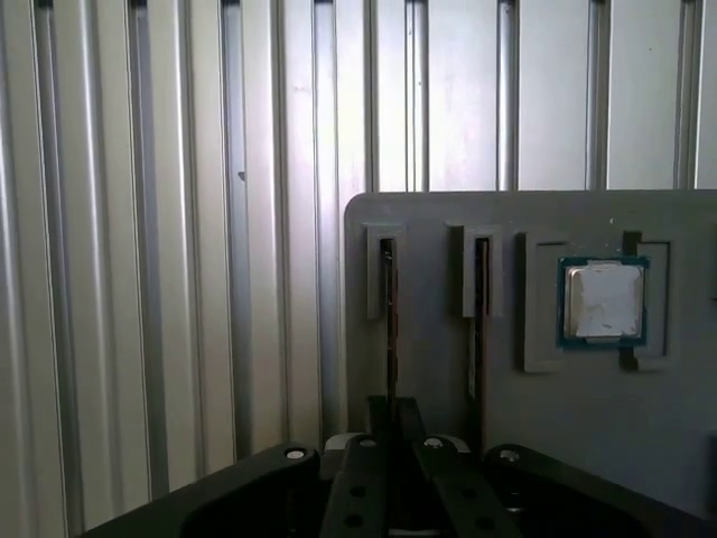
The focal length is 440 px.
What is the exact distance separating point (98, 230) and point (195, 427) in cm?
9.8

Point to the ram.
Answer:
[388,314]

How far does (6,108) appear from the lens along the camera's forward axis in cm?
18.9

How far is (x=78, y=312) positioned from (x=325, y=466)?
14.7 centimetres

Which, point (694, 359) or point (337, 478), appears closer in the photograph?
point (337, 478)

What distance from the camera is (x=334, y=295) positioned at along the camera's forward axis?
196 millimetres

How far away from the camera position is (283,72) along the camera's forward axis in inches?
7.44

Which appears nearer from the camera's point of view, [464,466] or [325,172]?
[464,466]

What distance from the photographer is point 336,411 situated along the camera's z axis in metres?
0.20

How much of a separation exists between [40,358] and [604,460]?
256 mm

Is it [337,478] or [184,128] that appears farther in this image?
[184,128]

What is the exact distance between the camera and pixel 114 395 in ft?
0.65

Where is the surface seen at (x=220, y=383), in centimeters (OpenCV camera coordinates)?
(-6.3, 4.9, 19.8)

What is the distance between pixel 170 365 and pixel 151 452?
4.2cm

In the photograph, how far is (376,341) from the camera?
0.611ft

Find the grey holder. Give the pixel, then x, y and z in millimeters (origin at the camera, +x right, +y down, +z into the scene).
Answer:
(560, 413), at (88, 60, 191)

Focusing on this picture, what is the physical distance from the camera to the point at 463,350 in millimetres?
188

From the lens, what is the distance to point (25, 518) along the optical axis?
203mm

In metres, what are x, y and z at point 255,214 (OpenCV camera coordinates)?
(-0.045, -0.026, 0.193)
